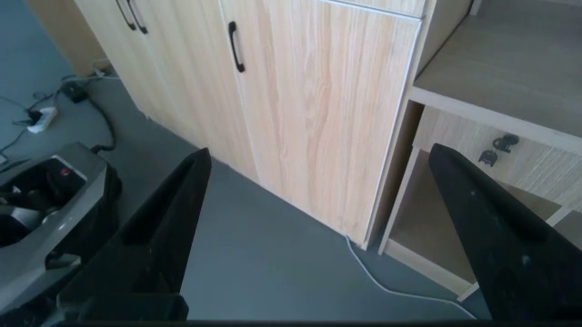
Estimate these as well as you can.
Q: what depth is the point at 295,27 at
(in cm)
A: The range from the camera to the point at 295,27 is 57.2 cm.
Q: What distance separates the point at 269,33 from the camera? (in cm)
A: In camera coordinates, the point at 269,33 has a depth of 61.8 cm.
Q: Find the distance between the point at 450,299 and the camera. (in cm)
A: From where the picture was taken, the point at 450,299 is about 92.9 cm away.
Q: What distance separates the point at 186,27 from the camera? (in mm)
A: In this image, the depth of the point at 186,27 is roughly 767 mm.
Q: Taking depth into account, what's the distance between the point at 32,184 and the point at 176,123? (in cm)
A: The distance separating the point at 32,184 and the point at 176,123 is roughly 54.8 cm.
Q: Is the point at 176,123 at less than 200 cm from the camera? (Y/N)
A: Y.
